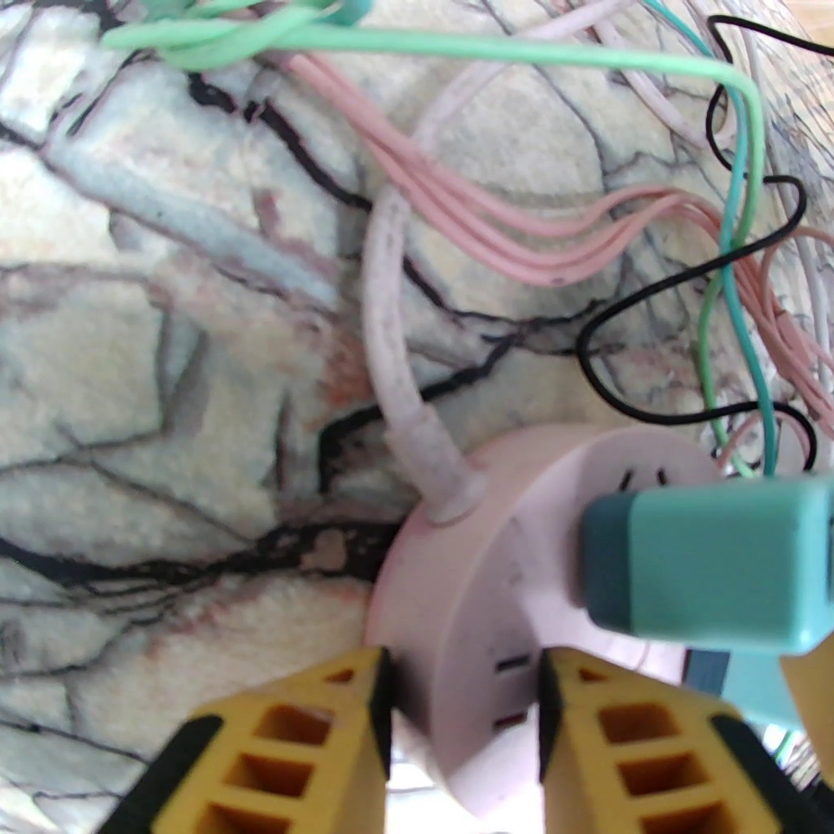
Right now, the teal plug at [711, 561] is 5.1 cm from the gripper tips.
